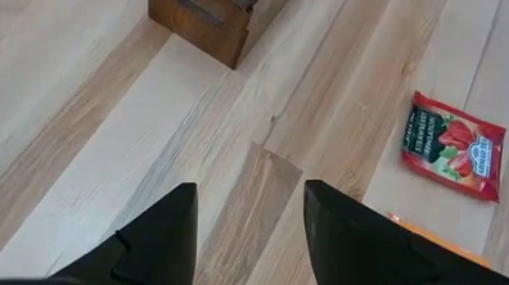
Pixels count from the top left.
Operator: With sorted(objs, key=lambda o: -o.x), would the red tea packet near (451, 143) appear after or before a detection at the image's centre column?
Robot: Before
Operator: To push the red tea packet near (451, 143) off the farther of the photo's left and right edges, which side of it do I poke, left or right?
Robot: Right
